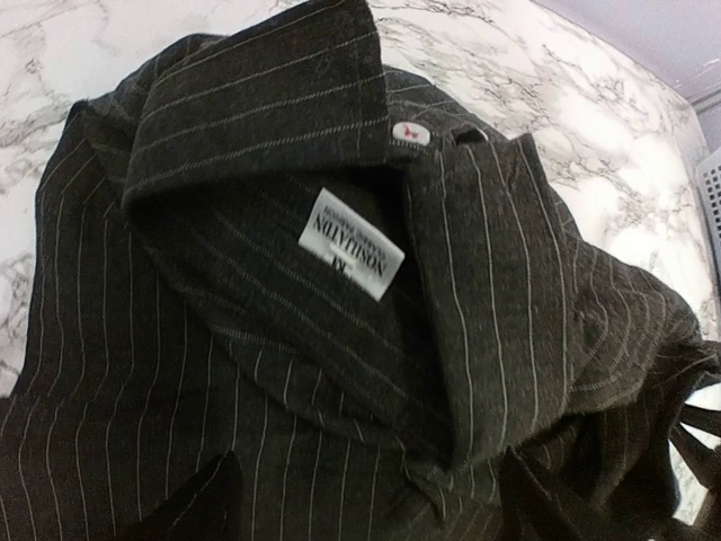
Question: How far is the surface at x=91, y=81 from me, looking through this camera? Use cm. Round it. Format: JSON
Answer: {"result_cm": 15}

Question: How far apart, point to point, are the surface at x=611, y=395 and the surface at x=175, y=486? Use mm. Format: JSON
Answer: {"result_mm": 171}

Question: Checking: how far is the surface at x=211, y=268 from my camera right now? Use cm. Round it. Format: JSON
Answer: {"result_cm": 13}

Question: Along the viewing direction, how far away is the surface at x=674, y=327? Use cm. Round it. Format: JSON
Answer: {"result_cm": 14}

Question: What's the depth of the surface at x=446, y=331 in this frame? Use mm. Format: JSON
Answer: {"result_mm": 104}

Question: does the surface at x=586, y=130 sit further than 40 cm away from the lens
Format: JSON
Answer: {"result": false}

